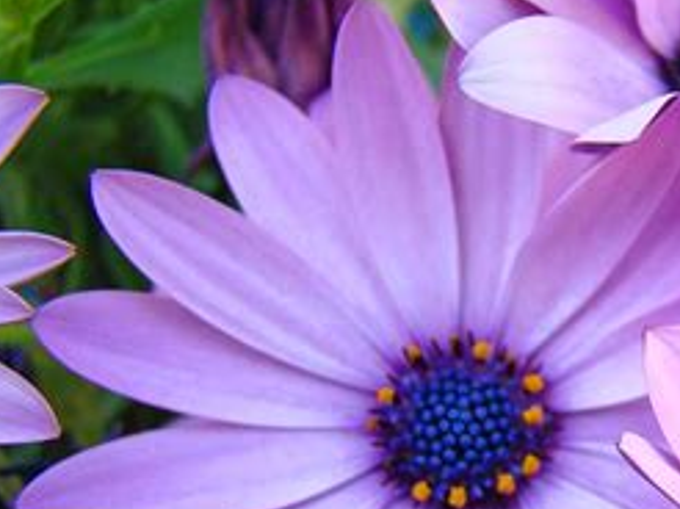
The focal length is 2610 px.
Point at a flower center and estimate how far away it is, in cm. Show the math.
Position in the image: (463, 424)
Edge pixels: (371, 413), (551, 435)
Apparent size = sqrt((551 - 371)**2 + (435 - 413)**2) = 181 px
Real size ~ 1.5 cm
Depth = focal length * real size / apparent size = 2610 * 1.5 / 181 = 21.6 cm
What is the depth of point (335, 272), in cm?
20.8
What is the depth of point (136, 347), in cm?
19.8
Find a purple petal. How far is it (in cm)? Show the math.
Position in the image: (194, 479)
Edge pixels: (17, 502), (377, 455)
Apparent size = sqrt((377 - 17)**2 + (502 - 455)**2) = 363 px
Real size ~ 2.7 cm
Depth = focal length * real size / apparent size = 2610 * 2.7 / 363 = 19.4 cm
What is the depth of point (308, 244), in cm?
20.6
